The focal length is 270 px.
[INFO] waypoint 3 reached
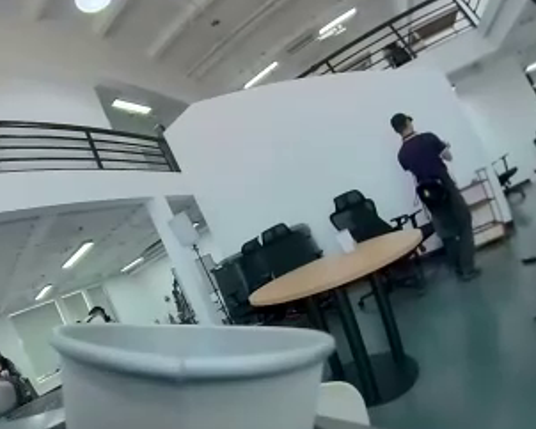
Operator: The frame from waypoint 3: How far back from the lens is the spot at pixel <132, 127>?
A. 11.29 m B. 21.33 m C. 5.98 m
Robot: C
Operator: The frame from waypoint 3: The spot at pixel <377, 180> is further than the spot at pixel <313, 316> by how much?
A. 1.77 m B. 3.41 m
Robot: A
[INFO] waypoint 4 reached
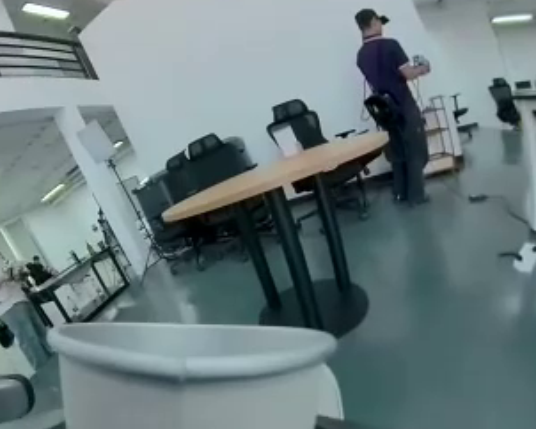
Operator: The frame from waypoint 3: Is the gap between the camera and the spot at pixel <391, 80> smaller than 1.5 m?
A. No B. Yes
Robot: A
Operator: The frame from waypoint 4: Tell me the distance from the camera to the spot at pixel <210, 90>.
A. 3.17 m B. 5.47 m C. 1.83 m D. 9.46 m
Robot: A
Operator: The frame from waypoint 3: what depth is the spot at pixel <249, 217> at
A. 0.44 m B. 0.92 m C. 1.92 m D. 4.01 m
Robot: D
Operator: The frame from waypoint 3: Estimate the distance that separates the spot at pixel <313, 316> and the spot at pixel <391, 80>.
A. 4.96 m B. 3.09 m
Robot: B
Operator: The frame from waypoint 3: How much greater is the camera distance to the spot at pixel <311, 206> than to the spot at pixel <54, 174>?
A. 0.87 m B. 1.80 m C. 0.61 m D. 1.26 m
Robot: D
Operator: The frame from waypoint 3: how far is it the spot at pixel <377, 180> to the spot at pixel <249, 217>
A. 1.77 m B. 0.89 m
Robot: A
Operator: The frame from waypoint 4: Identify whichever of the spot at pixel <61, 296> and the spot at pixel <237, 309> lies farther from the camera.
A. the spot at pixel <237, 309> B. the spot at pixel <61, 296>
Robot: B
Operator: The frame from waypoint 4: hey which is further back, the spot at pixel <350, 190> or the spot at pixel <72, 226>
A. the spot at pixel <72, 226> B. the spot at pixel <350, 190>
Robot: A
